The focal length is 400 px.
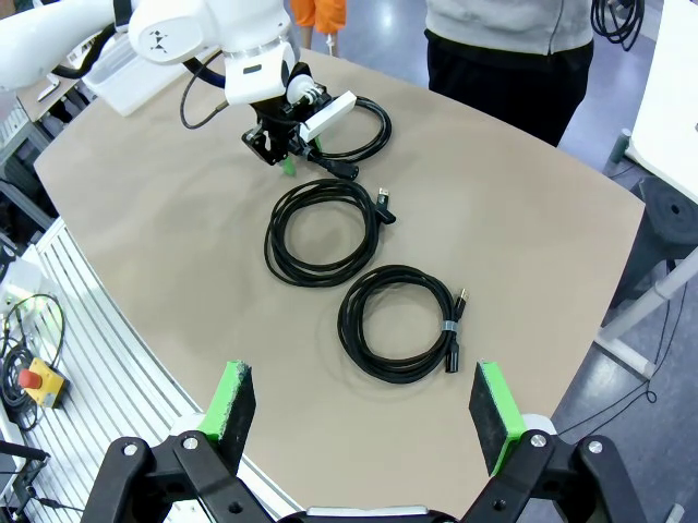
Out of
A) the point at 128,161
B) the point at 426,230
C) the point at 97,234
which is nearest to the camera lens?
the point at 426,230

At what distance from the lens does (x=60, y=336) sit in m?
0.695

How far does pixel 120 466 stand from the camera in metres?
0.079

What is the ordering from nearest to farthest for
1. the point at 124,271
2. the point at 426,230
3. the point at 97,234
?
the point at 426,230, the point at 124,271, the point at 97,234

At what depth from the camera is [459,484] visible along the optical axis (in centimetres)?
36.3

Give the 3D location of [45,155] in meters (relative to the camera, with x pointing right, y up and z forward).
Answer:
(-0.794, 0.304, 0.772)

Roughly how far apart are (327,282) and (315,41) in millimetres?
2336

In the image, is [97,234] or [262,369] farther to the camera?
[97,234]

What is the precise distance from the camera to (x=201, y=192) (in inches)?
23.40

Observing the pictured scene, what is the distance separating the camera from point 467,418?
393mm

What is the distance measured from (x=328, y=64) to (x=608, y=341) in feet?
3.982

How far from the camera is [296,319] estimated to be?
1.555ft

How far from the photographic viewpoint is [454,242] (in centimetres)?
48.9

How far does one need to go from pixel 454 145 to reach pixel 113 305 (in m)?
0.709

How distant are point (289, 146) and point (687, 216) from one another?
1239mm

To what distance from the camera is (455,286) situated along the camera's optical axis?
0.463 metres

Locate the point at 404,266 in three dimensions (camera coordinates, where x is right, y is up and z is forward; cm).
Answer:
(6.2, 0.7, 46.0)

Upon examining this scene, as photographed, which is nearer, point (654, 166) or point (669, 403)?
point (654, 166)

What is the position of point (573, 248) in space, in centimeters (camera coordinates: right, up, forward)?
(29.0, 3.1, 45.8)

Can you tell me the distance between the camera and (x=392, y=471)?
380 millimetres

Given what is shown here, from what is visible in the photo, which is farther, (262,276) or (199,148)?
(199,148)

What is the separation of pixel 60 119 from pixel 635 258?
8.364 ft

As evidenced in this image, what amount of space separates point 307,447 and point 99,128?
84.5 cm
